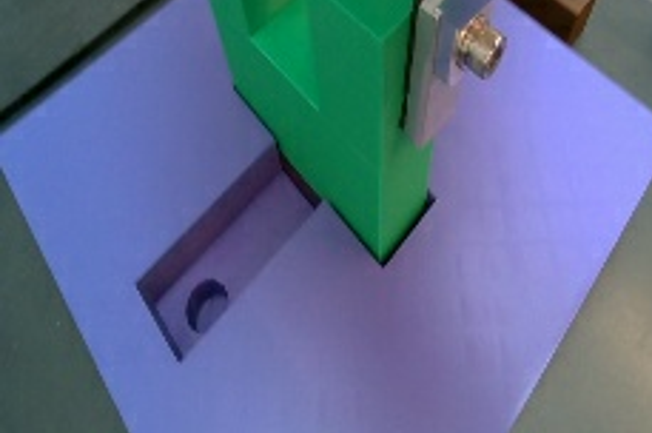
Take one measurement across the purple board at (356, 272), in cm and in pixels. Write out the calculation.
Real span ≈ 23.9 cm
Edges: (52, 98), (536, 375)
Apparent span = √((536 - 52)² + (375 - 98)²) = 558 px
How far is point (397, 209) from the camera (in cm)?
17.4
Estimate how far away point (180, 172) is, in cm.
20.2
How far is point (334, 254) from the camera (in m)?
0.183
